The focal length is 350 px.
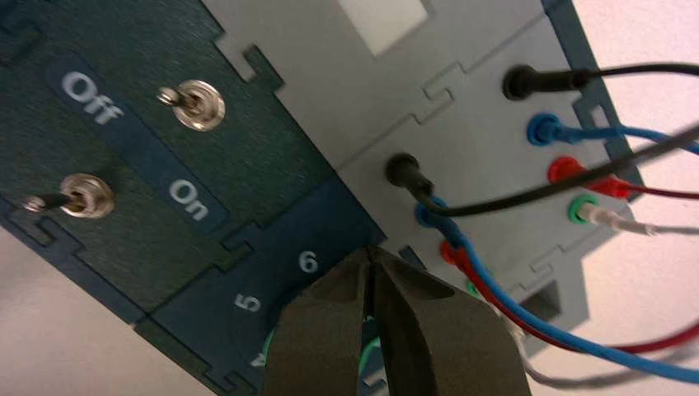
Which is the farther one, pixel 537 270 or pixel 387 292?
pixel 537 270

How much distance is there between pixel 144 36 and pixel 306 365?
0.375 feet

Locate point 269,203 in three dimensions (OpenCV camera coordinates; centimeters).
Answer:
(-3.1, 0.3, 13.9)

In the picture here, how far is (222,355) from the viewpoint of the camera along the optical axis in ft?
0.519

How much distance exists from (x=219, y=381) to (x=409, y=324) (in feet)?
0.402

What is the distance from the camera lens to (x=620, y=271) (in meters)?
0.182

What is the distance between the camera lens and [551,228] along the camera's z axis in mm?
161

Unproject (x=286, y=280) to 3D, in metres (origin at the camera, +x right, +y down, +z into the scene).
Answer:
(-0.026, 0.036, 0.150)

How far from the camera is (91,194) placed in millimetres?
125

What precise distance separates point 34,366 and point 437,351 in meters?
0.179

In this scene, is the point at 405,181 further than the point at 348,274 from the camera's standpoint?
Yes

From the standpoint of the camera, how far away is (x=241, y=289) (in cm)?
14.9

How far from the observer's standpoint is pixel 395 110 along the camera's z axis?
0.440 feet

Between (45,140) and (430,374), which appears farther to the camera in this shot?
(45,140)

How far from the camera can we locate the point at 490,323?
0.248ft

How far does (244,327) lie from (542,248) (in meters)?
0.142

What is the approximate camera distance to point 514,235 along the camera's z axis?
0.159 m

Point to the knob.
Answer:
(370, 329)
